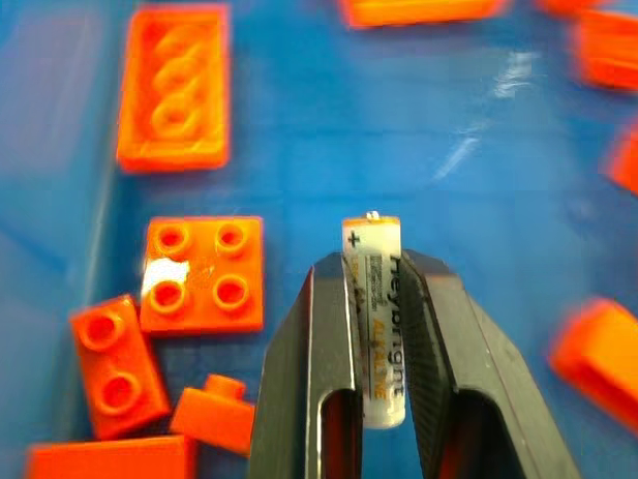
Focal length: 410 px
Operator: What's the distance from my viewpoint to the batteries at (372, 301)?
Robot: 0.093 metres
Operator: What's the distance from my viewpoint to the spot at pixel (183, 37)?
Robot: 0.143 metres
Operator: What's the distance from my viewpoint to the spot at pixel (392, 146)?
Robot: 0.148 metres
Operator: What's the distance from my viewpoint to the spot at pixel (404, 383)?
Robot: 0.093 metres
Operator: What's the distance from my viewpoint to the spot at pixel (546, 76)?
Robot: 0.171 metres
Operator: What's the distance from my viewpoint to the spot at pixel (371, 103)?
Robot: 0.155 metres
